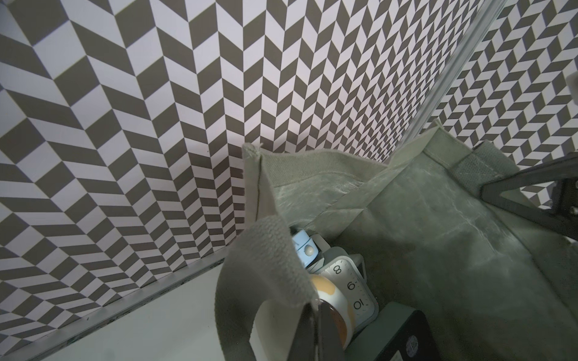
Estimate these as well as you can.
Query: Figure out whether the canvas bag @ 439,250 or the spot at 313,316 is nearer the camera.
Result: spot at 313,316
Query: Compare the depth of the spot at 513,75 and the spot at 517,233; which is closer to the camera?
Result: spot at 517,233
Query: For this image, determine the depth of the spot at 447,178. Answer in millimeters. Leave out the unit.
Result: 224
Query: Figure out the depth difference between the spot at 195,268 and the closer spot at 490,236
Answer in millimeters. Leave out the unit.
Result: 219
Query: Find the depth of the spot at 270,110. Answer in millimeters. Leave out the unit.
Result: 303
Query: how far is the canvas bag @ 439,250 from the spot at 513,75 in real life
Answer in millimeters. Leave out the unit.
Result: 507
